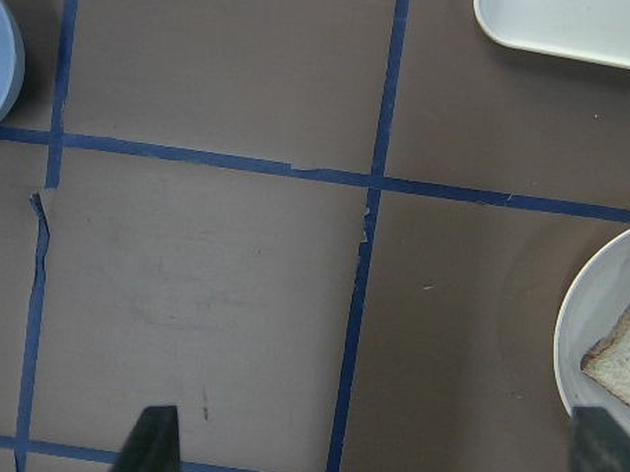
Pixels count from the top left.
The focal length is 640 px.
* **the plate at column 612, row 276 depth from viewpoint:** 0.475 m
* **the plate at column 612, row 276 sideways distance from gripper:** Right 0.202 m
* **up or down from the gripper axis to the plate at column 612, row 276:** Down
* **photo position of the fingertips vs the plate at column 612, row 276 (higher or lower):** Lower
